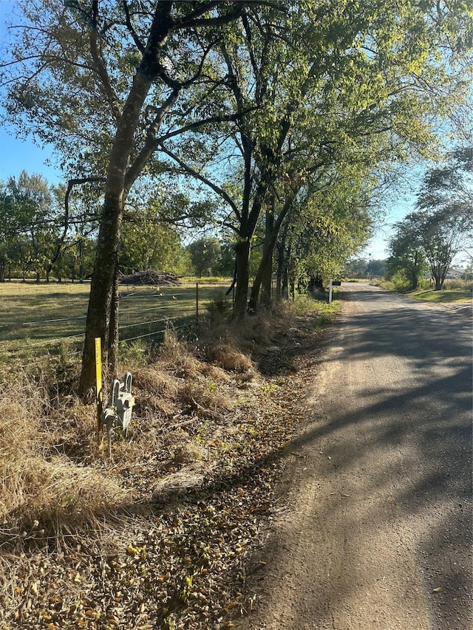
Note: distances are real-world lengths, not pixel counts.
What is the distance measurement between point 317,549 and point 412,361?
6.62 meters

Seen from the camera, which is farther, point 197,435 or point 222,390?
point 222,390

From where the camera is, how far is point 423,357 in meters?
8.95

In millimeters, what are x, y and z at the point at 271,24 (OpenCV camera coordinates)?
(583, -4839, 6352)

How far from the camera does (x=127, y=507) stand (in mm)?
3311

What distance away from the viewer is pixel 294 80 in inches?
254

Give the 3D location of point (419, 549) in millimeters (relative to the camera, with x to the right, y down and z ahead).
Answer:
(1378, 1770, 2879)

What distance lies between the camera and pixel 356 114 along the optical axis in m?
9.11

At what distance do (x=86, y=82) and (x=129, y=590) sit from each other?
7.43 m

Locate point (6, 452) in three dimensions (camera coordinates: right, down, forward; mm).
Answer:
(-1925, 1149, 3195)

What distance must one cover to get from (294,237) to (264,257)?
18.9ft

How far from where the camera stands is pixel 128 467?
3.99 m

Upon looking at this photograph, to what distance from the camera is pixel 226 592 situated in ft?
8.59

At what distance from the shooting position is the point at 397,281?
201ft

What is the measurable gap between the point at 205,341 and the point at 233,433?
3346 millimetres

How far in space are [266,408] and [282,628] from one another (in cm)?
398

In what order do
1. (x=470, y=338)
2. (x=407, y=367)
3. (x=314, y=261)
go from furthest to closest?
1. (x=314, y=261)
2. (x=470, y=338)
3. (x=407, y=367)

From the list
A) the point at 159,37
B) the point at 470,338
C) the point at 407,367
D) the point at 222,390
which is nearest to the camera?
the point at 159,37

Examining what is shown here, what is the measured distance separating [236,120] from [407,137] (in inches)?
200

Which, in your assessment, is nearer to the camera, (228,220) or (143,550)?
(143,550)

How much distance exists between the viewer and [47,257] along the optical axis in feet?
21.3

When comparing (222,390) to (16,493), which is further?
(222,390)

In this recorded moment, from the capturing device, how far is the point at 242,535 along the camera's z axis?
3.21 metres
